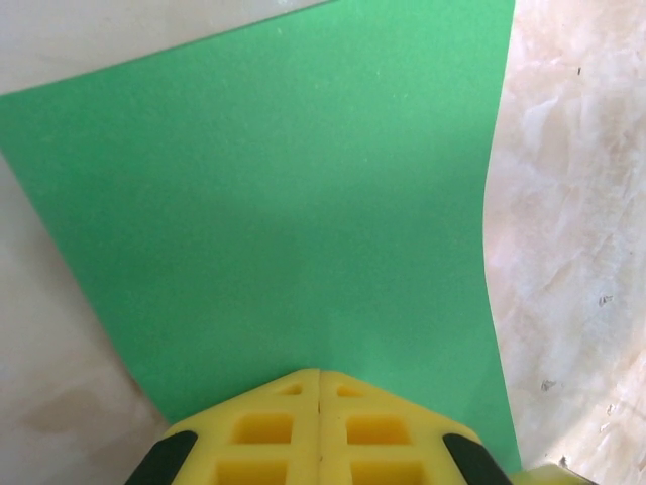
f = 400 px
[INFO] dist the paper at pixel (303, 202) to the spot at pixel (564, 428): 18 centimetres
